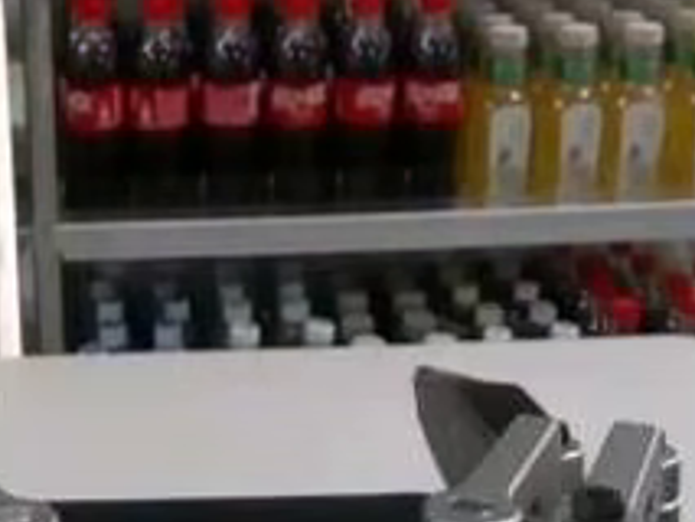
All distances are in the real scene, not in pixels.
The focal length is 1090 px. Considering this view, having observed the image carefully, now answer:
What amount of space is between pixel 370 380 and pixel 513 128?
58.2 centimetres

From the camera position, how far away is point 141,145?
1096 millimetres

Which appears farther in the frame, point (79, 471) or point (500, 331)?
point (500, 331)

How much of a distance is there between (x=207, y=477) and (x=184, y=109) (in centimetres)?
62.9

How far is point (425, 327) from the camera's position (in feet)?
4.128

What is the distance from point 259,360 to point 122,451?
0.126m

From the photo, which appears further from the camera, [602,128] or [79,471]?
[602,128]

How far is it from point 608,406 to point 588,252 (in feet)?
2.594

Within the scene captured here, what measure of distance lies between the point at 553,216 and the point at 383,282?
0.279m

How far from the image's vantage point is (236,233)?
110.6 cm

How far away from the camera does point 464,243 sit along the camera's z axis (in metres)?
1.167

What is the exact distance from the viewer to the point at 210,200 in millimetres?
1131

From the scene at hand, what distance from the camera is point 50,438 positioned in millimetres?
551

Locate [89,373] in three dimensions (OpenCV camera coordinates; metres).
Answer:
(-0.151, 0.065, 0.623)

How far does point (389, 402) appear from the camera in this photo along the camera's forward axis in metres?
0.613

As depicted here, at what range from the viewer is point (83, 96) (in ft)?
3.465

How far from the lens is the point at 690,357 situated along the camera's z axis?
0.688 meters

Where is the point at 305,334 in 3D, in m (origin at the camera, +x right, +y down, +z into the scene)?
(-0.050, 0.078, 1.186)

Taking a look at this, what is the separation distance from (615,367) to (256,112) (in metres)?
0.549

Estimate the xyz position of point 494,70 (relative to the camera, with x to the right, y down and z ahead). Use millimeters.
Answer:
(147, -198, 1139)
